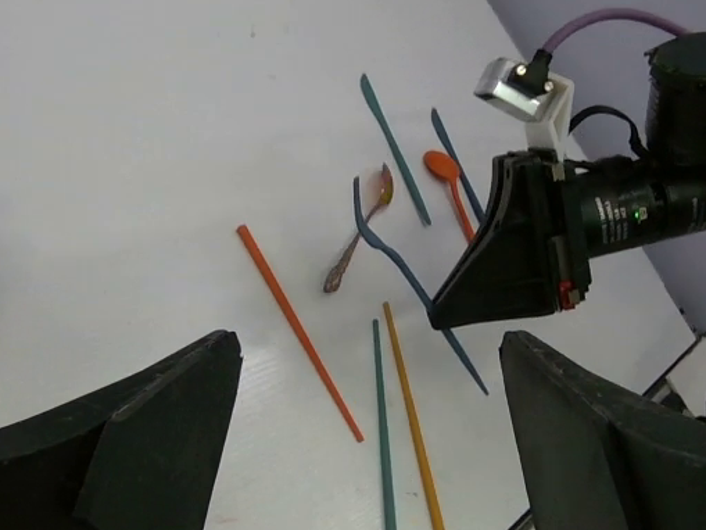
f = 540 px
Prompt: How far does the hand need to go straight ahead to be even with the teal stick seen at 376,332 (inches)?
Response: 6.6

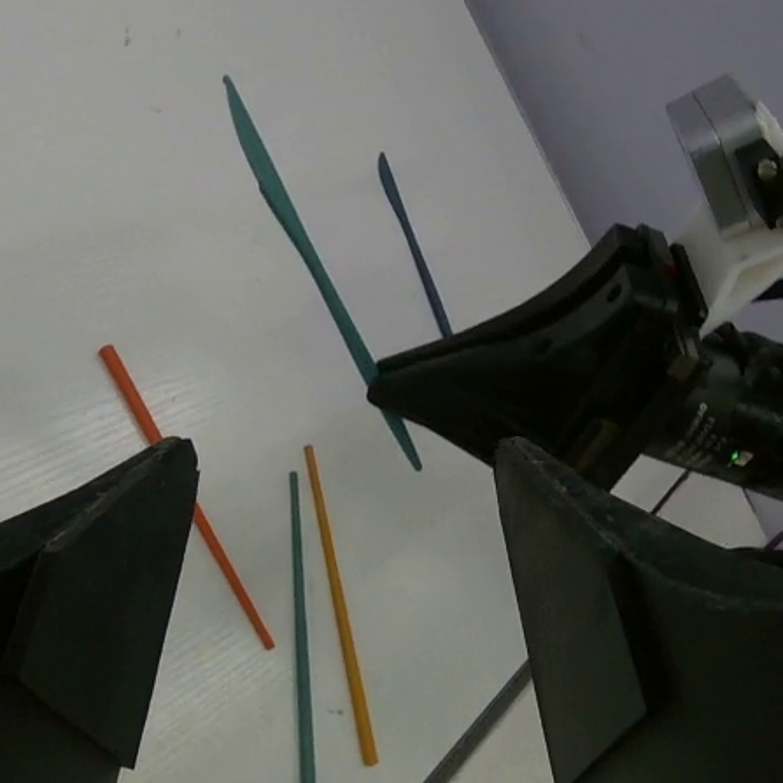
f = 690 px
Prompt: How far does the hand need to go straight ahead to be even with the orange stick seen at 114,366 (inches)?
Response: 6.0

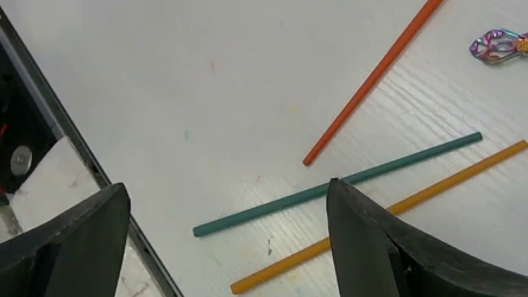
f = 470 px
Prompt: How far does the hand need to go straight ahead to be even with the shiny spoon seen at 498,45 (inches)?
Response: 4.6

